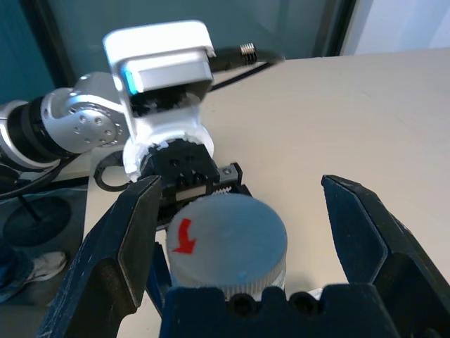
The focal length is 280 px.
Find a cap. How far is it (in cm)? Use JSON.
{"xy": [228, 243], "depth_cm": 12.1}
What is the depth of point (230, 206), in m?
0.14
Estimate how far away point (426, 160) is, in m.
0.49
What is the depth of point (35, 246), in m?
1.36
